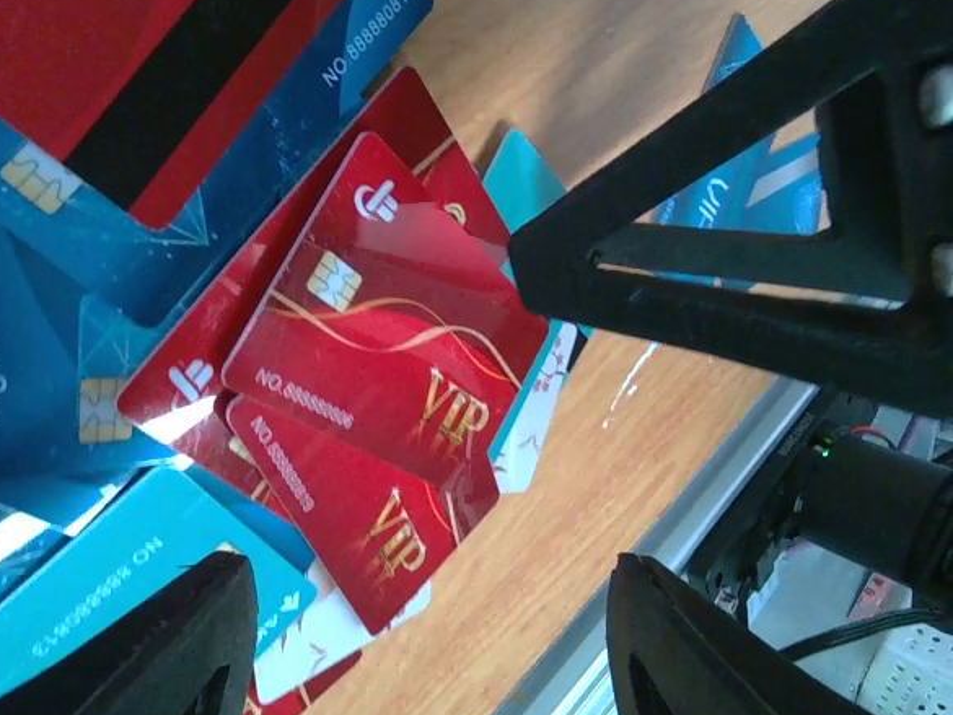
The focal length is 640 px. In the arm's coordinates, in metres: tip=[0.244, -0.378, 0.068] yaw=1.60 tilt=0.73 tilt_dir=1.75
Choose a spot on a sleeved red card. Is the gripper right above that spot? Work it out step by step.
Sleeved red card: pixel (132, 74)
Going straight down, the gripper lands at: (281, 469)
Error right in the image ≈ -0.017 m
Error up in the image ≈ 0.073 m
Image right, in the arm's axes = (cos(yaw), sin(yaw)) = (cos(1.60), sin(1.60)) = (-0.029, 1.000)
Image up, in the arm's axes = (-sin(yaw), cos(yaw)) = (-1.000, -0.029)
Move = error right × image right + error up × image up = -0.017 × (-0.029, 1.000) + 0.073 × (-1.000, -0.029) = (-0.073, -0.019) m
Goal = tip + move = (0.244, -0.378) + (-0.073, -0.019) = (0.171, -0.397) m
Distance to move = √((-0.073)² + (-0.019)²) = 0.075 m
Lined up (within 0.02 m)? 0.075 ≥ 0.02, so no
